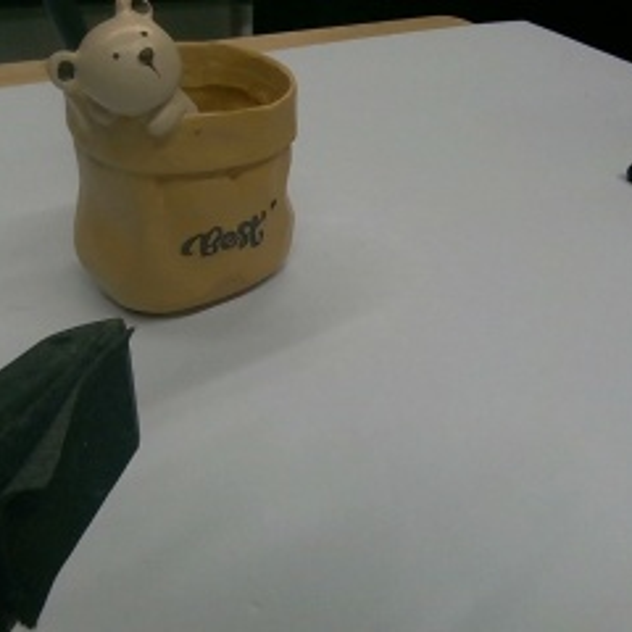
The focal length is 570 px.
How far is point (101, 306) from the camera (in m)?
0.22
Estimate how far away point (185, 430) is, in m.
0.18
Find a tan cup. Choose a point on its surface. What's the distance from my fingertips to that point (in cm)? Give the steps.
Where the fingertips would meet: at (391, 354), depth ≈ 11.4 cm
Tan cup: at (185, 209), depth ≈ 18.8 cm
Forward = object depth − fingertip depth = 18.8 − 11.4 = 7.4 cm
Right of the fingertips ≈ -6.1 cm
Down from the fingertips ≈ -4.3 cm
Straight-line distance = √(forward² + right² + down²) = √(7.4² + (-6.1)² + (-4.3)²) = 10.5 cm
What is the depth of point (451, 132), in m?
0.37
